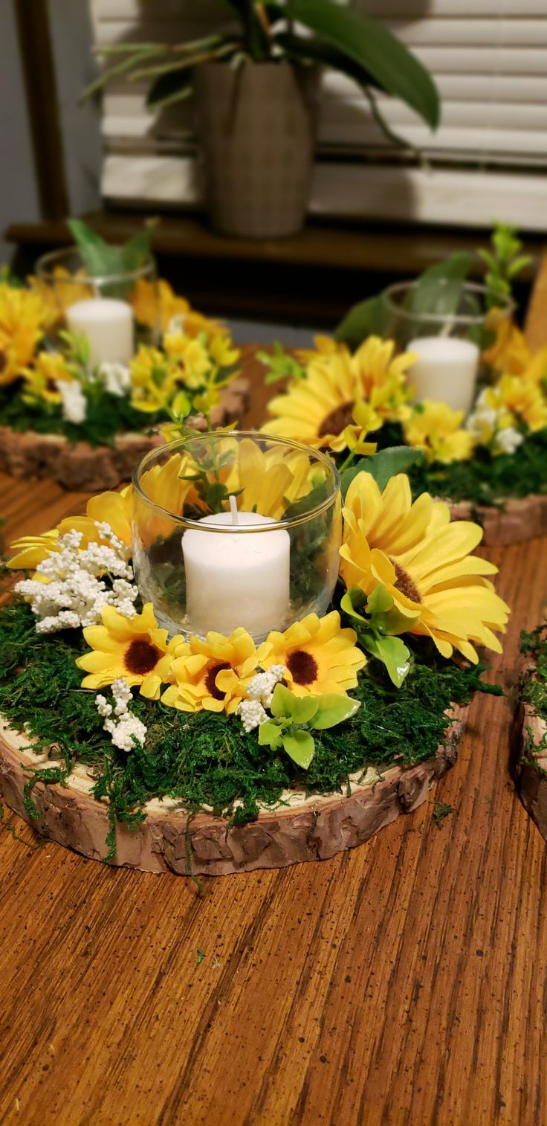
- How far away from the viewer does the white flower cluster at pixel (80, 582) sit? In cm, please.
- Looks like 52.1 centimetres.
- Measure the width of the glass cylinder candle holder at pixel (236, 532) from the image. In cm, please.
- Looks like 9.0 centimetres.
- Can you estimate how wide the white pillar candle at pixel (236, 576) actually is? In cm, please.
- It's about 4.3 centimetres across.
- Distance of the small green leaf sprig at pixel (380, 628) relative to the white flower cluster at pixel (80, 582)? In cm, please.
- Close to 13.0 centimetres.
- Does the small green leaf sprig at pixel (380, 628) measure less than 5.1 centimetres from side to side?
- Yes.
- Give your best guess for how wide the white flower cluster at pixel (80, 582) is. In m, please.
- roughly 0.047 metres
